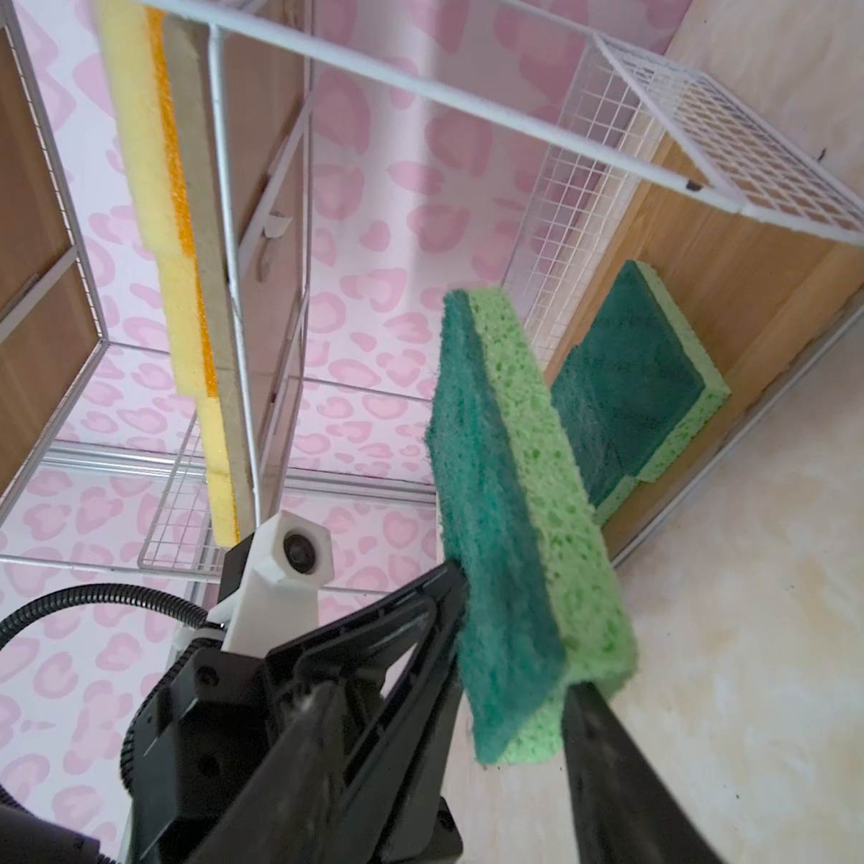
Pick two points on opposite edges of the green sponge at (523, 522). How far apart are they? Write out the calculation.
Real span ~ 11.6 cm
Edge pixels: (480, 290), (560, 721)
Apparent span = sqrt((560 - 480)**2 + (721 - 290)**2) = 438 px
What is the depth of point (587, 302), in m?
0.399
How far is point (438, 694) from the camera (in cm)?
14.8
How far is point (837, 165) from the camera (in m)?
0.214
